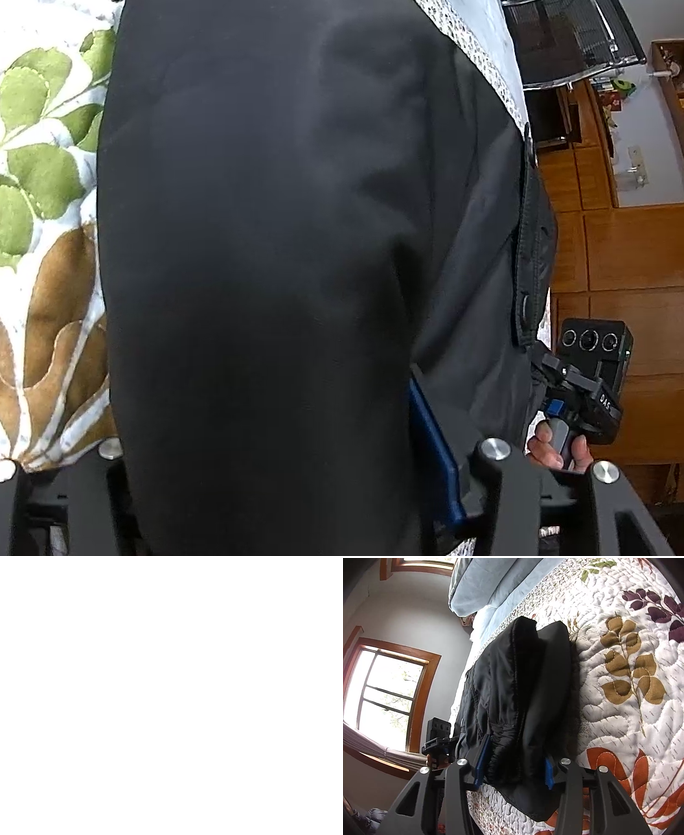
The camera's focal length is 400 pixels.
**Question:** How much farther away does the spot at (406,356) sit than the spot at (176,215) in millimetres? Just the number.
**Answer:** 23

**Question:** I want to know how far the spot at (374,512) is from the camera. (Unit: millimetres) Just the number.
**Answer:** 77

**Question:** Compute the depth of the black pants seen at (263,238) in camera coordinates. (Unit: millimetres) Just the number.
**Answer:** 74

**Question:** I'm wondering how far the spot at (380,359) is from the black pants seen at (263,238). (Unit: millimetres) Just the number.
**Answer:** 36

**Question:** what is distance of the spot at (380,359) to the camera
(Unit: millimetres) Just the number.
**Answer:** 85

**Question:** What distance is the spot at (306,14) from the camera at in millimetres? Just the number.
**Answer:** 89

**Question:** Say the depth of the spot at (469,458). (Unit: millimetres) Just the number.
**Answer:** 80

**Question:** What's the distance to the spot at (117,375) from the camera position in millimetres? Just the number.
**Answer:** 71

